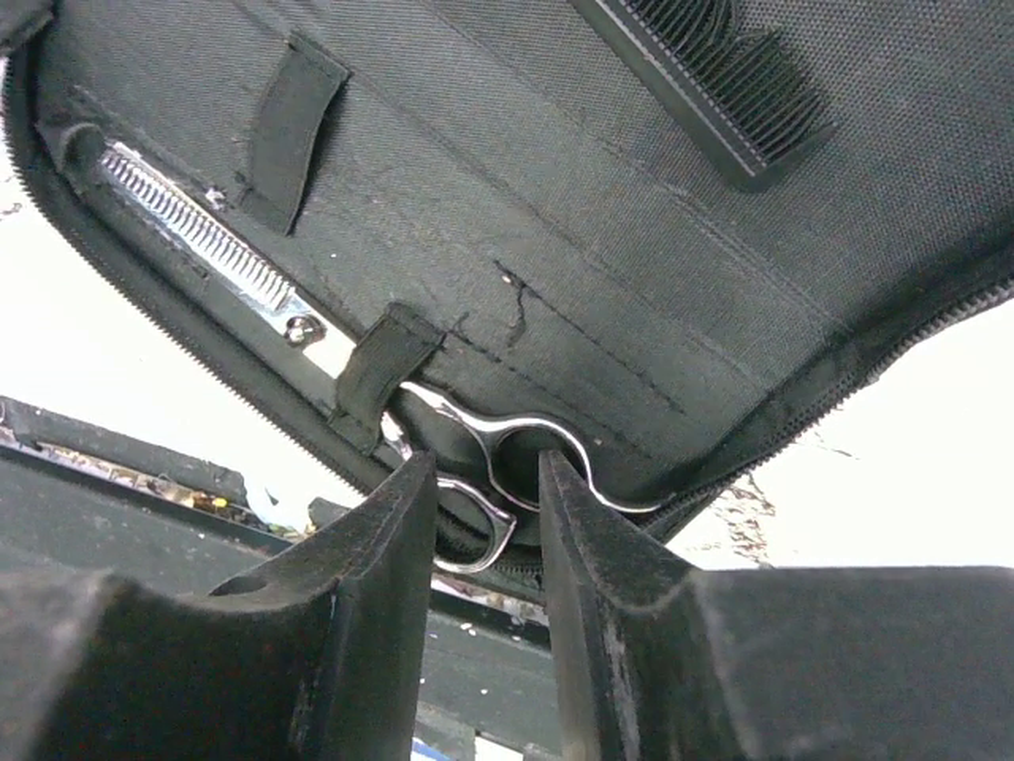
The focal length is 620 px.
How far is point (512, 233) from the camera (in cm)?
13.4
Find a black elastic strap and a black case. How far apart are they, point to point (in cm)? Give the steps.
Black elastic strap: at (308, 80), depth: about 13.5 cm
Black case: at (491, 178), depth: about 13.1 cm
Gap across the image: about 4.6 cm
Depth gap = 13.5 - 13.1 = 0.4 cm
Total distance = sqrt(gap across the image^2 + depth gap^2) = sqrt(4.6^2 + 0.4^2) = 4.6 cm
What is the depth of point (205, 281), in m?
0.161
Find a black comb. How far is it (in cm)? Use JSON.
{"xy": [740, 94], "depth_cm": 10.8}
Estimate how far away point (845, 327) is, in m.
0.121
